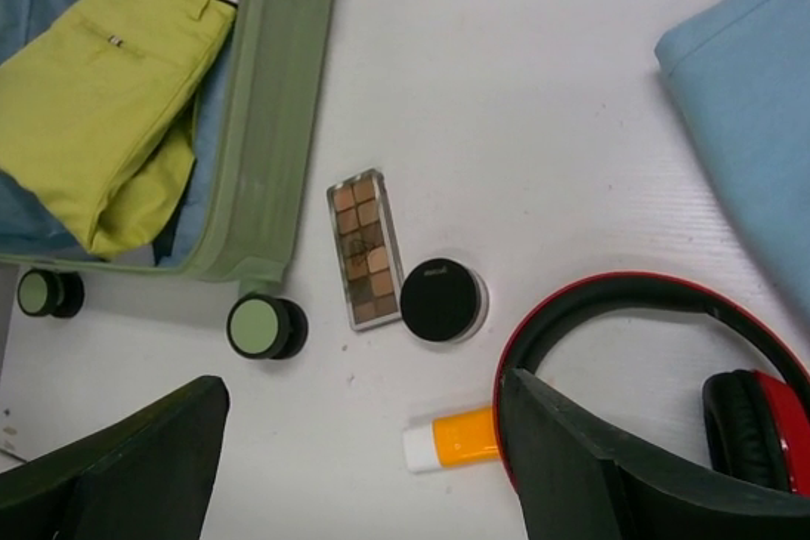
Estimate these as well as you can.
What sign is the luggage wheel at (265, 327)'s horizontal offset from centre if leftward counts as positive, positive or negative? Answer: Positive.
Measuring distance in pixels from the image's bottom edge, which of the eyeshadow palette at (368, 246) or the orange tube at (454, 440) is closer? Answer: The orange tube.
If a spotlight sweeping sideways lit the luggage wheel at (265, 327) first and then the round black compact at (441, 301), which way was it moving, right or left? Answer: Right.
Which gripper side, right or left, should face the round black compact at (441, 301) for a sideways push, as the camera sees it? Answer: Right.
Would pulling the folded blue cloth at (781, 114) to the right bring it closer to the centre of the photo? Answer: No.
